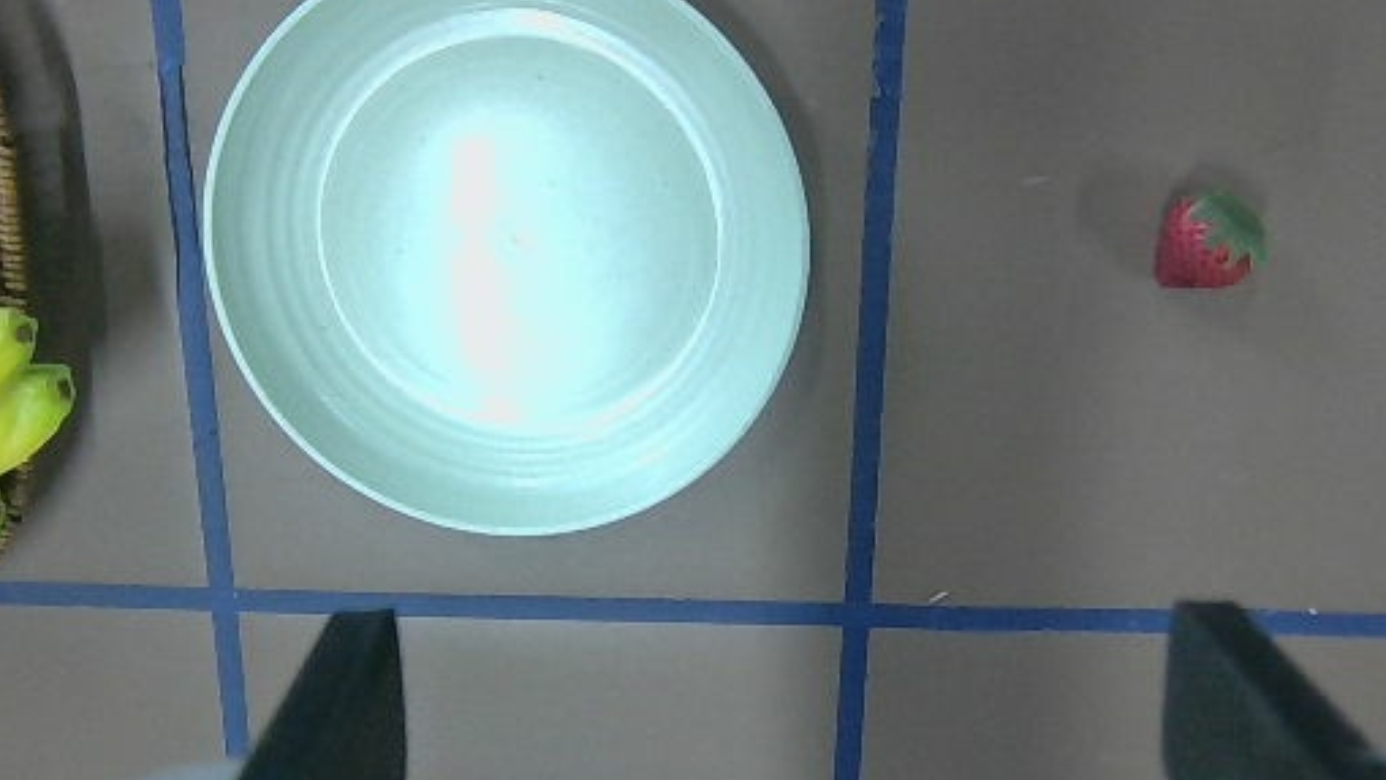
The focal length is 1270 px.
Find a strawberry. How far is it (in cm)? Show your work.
Pixel: (1216, 237)
Opposite edges: (1210, 191), (1210, 286)
Apparent size = 286 - 191 = 95 px
Physical size ≈ 3.2 cm
Depth = focal length × physical size / apparent size = 1270 × 3.2 / 95 = 42.8 cm
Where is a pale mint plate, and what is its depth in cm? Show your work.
Pixel: (509, 210)
Opposite edges: (205, 236), (808, 236)
Apparent size = 808 - 205 = 603 px
Physical size ≈ 19.6 cm
Depth = focal length × physical size / apparent size = 1270 × 19.6 / 603 = 41.3 cm
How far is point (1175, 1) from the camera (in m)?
0.405
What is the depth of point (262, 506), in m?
0.467
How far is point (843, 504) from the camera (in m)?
0.459
